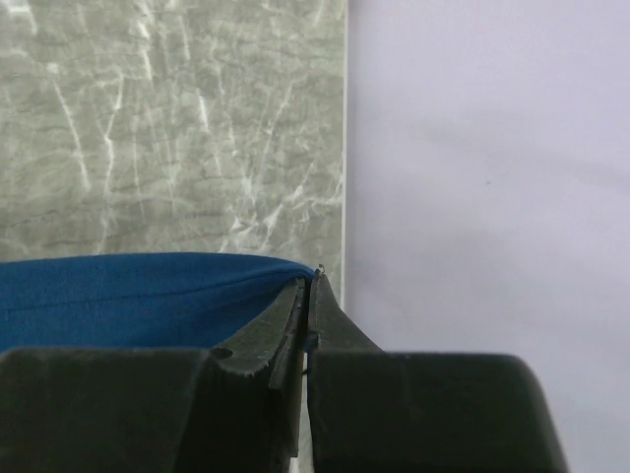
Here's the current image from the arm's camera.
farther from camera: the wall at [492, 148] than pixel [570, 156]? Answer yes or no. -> yes
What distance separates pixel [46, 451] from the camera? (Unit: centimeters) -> 2.9 centimeters
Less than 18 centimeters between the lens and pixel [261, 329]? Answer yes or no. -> yes
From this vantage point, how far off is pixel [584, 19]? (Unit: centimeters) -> 19.8 centimeters
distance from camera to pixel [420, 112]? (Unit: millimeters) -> 279 millimeters
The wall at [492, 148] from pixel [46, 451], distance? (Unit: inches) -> 9.8 inches
